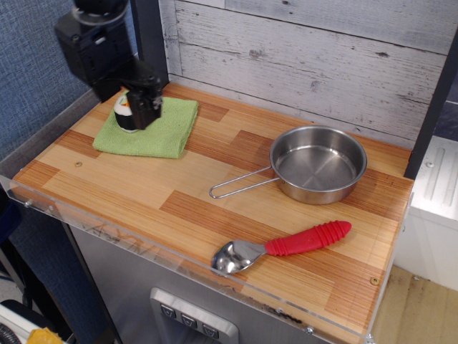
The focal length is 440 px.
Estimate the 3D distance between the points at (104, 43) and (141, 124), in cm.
8.1
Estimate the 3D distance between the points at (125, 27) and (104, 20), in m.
0.023
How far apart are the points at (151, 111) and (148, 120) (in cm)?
0.9
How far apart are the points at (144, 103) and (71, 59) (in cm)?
6.6
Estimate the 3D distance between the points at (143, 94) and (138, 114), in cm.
2.1
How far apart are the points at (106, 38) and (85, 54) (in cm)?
2.1
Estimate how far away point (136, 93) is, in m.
0.357
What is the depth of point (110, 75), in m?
0.349
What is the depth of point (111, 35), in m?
0.331
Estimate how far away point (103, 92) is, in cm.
41.6
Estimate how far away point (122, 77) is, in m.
0.347
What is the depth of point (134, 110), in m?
0.372
